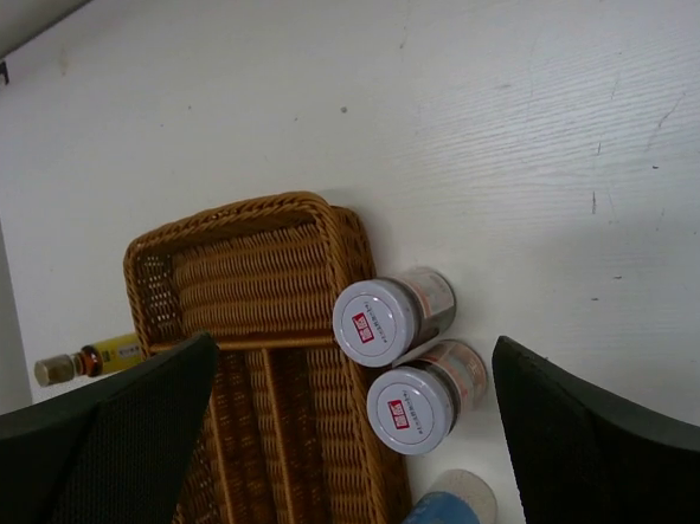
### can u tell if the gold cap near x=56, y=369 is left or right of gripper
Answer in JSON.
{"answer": "left"}

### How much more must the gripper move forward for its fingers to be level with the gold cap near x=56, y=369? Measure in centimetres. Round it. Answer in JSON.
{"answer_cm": 15}

